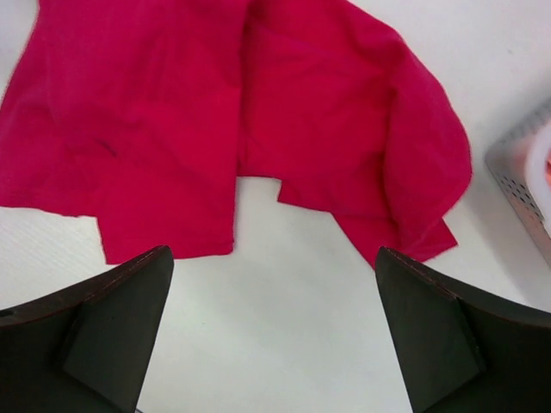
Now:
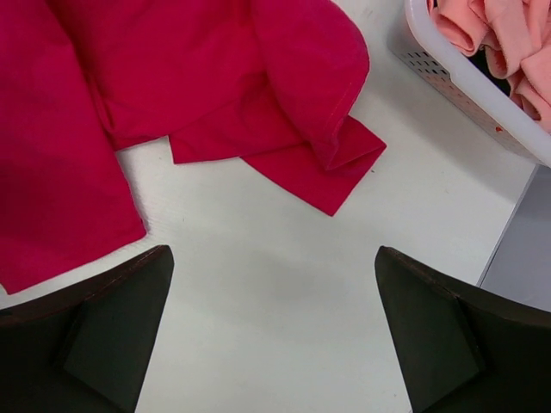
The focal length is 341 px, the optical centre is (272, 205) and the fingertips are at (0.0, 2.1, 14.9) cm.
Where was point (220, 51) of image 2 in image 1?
[351, 126]
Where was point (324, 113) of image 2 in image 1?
[423, 209]
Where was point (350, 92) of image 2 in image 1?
[450, 199]
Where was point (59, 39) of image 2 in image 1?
[234, 82]
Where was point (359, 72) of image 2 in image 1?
[462, 185]
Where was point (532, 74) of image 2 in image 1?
out of view
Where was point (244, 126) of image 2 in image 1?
[346, 190]
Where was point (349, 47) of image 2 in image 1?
[462, 163]
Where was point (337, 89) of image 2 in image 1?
[440, 194]
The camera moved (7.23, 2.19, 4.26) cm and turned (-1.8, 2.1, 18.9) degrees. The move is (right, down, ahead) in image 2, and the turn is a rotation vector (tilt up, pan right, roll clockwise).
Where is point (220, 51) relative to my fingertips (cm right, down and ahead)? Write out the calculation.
Same point in image 1: (351, 126)
Lens distortion: small
Corrected for the turn = (351, 126) rotated by (1.8, -2.1, -18.9) degrees = (307, 96)
Disparity in x = 307 − 220 = 87 px
Pixels from centre = 307 − 272 = 35 px
Depth = (focal length × move right − pixels from centre × move ahead) / disparity = (341 × 7.23 − 35 × 4.26) / 87 = (2465.43 − 149.1) / 87 = 2316.33 / 87 = 26.6 cm
Right of the camera = (x − centre x) × depth / focal length = (220 − 272) × 26.6 / 341 = -4.1 cm
Down from the camera = (y − centre y) × depth / focal length = (51 − 205) × 26.6 / 341 = -12.0 cm
From the fingertips = (right, down, depth) − fingertips = (-4.1, -12.0, 26.6) − (0.0, 2.1, 14.9) = (-4.1, -14.1, 11.7) cm
Between the fingers? no
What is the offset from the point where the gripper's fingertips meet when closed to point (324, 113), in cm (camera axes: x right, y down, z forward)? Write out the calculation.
Same point in image 1: (423, 209)
Lens distortion: small
Corrected for the turn = (423, 209) rotated by (1.8, -2.1, -18.9) degrees = (400, 152)
Disparity in x = 400 − 324 = 76 px
Pixels from centre = 400 − 272 = 128 px
Depth = (focal length × move right − pixels from centre × move ahead) / disparity = (341 × 7.23 − 128 × 4.26) / 76 = (2465.43 − 545.28) / 76 = 1920.15 / 76 = 25.3 cm
Right of the camera = (x − centre x) × depth / focal length = (324 − 272) × 25.3 / 341 = 3.9 cm
Down from the camera = (y − centre y) × depth / focal length = (113 − 205) × 25.3 / 341 = -6.8 cm
From the fingertips = (right, down, depth) − fingertips = (3.9, -6.8, 25.3) − (0.0, 2.1, 14.9) = (3.9, -8.9, 10.4) cm
Between the fingers? no
